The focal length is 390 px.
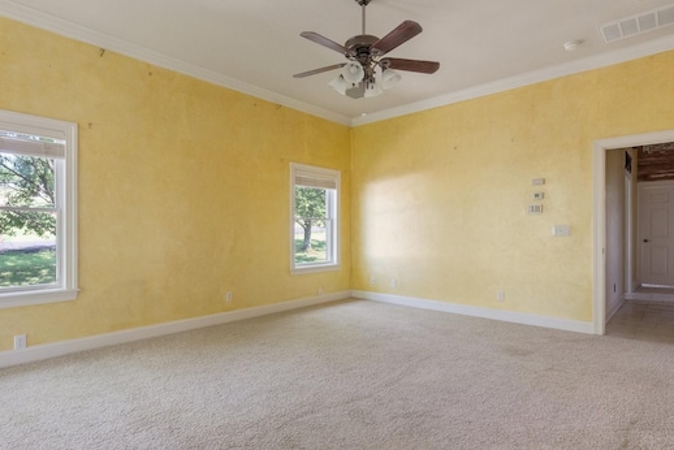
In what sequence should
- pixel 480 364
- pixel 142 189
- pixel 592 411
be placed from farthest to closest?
1. pixel 142 189
2. pixel 480 364
3. pixel 592 411

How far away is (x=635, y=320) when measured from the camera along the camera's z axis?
505 cm

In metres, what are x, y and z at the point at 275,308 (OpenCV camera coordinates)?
(-0.89, 1.21, 5.53)

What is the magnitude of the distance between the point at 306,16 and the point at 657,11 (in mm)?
3063

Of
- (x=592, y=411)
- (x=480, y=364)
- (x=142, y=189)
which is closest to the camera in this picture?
(x=592, y=411)

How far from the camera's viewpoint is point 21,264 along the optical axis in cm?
352

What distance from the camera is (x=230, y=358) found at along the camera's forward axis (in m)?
3.55

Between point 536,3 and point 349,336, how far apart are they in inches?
142

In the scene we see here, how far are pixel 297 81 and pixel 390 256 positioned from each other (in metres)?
3.00

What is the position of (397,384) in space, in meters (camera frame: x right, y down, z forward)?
(0.47, 1.24, 2.97)

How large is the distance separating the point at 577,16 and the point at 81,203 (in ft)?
16.2

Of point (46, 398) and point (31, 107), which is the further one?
point (31, 107)

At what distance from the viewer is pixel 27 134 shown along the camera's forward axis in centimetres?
350

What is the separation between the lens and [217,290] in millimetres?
4880

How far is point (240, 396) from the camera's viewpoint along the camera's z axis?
275 cm

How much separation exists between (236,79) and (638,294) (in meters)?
7.67

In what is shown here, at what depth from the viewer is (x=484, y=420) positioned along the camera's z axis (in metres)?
2.40

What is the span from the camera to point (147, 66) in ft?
14.1

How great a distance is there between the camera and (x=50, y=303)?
11.7ft

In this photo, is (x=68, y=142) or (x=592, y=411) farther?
(x=68, y=142)

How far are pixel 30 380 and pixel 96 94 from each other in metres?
2.71

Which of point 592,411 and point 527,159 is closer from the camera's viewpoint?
point 592,411

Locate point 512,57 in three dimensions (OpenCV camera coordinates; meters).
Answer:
(1.95, -1.86, 4.47)
